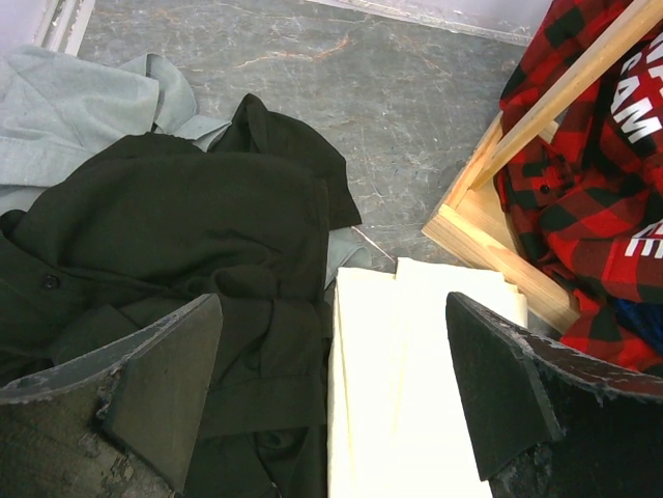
the shirt at (581,196) lateral displacement from the jaws ... 27.0 cm right
the black fabric at (160,223) side-to-side offset from the jaws ... 15.2 cm left
the black fabric at (160,223) depth along approach from fingertips ... 16.2 cm
